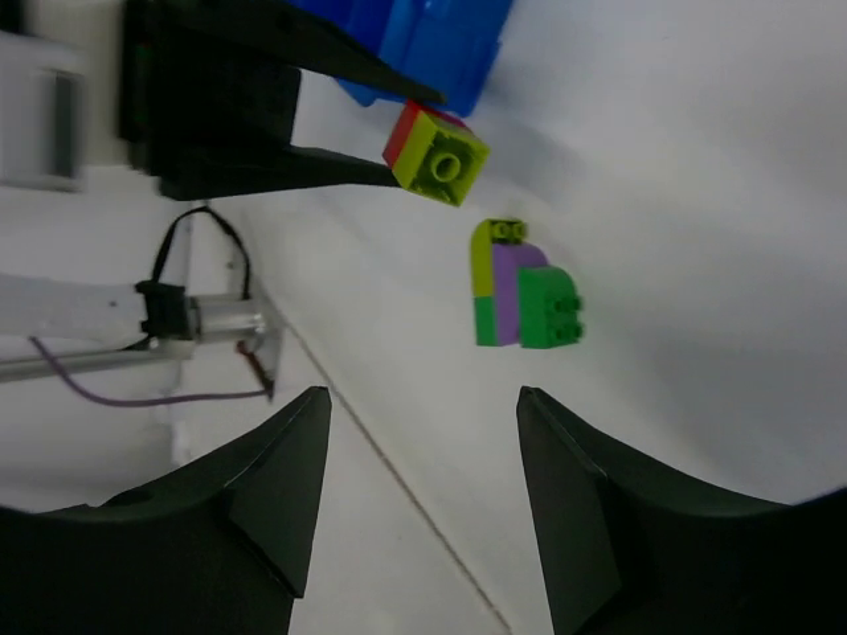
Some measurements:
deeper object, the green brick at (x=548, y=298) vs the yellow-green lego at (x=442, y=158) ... The green brick.
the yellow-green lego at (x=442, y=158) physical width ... 4 centimetres.
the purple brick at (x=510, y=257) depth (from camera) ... 31 centimetres.
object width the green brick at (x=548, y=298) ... 4 centimetres.
